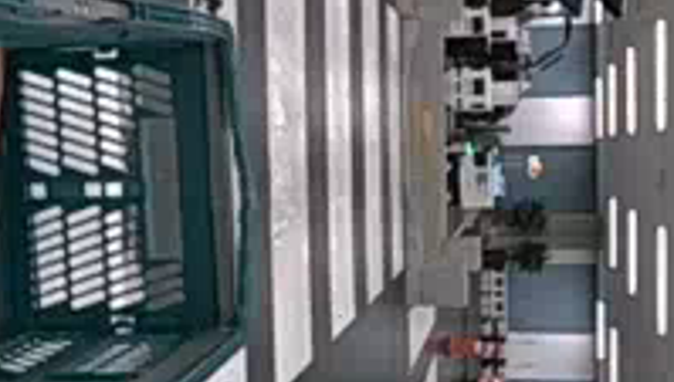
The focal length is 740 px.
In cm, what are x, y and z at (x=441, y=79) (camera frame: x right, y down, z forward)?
(118.0, -124.0, 805.2)

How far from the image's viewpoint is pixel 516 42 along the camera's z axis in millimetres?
9626

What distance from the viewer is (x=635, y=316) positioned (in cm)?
995.5

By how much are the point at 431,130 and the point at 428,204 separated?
812mm

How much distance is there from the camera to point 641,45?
30.623 ft

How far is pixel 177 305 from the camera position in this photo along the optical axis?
1.559 feet

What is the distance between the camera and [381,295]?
550.5 centimetres

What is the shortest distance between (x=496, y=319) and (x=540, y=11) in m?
5.702

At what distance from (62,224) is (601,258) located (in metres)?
13.148

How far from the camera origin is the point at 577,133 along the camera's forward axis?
1293.0 cm

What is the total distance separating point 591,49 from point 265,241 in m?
11.177

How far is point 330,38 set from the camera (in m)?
4.132

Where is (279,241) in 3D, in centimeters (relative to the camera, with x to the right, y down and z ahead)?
(-24.4, 22.4, 331.0)

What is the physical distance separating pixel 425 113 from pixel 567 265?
22.777ft

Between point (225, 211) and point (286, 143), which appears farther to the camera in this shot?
point (286, 143)

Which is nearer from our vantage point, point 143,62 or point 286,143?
point 143,62

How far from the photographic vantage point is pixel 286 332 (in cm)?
337.2

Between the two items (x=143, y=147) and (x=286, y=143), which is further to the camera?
(x=286, y=143)

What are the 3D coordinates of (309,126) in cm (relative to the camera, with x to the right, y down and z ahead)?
(-12.6, -33.0, 378.3)

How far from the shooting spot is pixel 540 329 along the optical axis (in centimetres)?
1312.3

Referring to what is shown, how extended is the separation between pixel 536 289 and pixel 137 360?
13.421 metres
